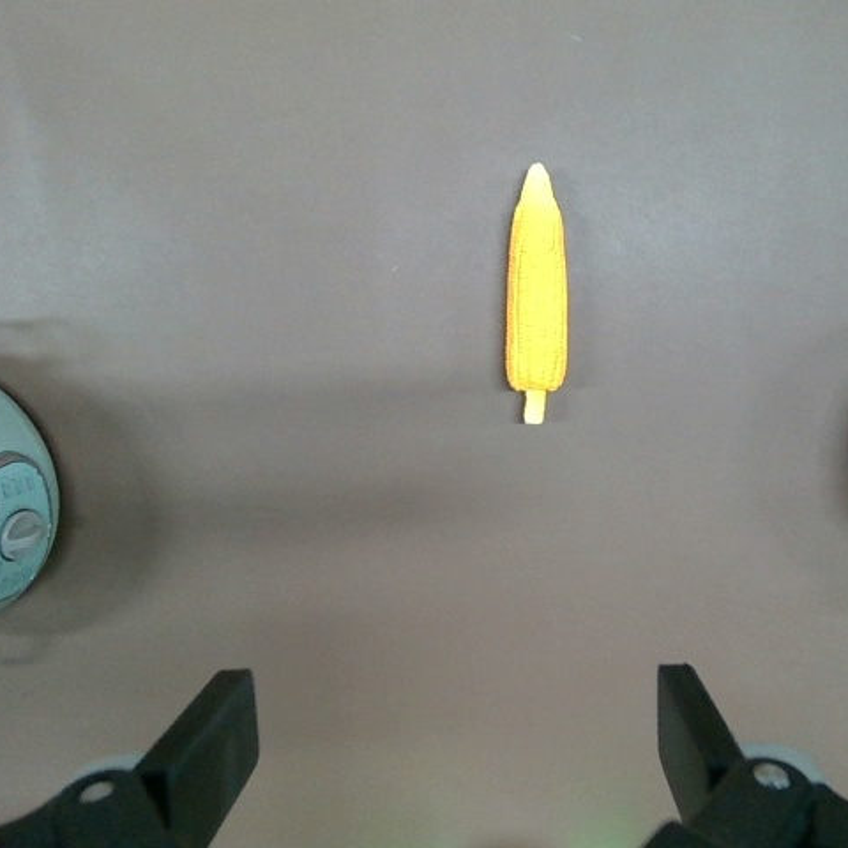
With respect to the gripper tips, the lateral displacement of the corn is 4.1 centimetres to the right.
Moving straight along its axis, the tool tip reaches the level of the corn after 39.4 centimetres.
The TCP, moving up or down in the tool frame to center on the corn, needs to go 14.9 centimetres up.
